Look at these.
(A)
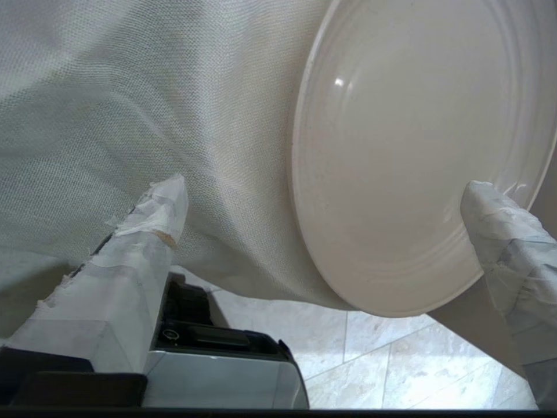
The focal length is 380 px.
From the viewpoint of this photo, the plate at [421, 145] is twenty-one centimetres away.
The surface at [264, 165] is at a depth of sixteen centimetres.
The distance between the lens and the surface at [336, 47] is sixteen centimetres.
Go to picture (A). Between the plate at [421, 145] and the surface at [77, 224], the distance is seventeen centimetres.
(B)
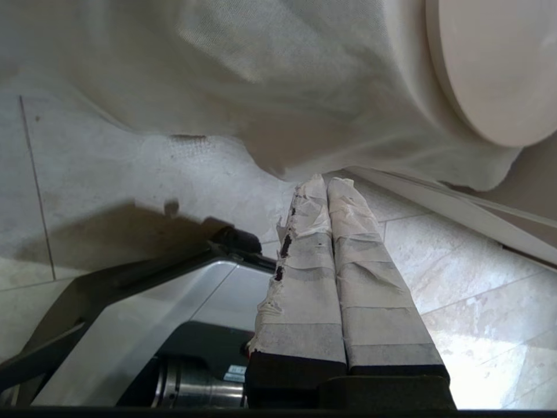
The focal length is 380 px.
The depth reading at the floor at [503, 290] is one hundred thirty-two centimetres.
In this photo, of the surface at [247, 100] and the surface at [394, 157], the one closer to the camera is the surface at [247, 100].
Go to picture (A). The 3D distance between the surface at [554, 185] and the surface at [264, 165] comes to twenty-two centimetres.
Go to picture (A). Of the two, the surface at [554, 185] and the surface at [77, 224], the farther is the surface at [554, 185].
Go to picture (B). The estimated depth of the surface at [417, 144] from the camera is twenty-eight centimetres.
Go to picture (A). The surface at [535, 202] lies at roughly twenty-six centimetres from the camera.
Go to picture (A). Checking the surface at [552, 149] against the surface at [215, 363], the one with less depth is the surface at [552, 149].
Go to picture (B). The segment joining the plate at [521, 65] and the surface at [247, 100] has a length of twenty centimetres.
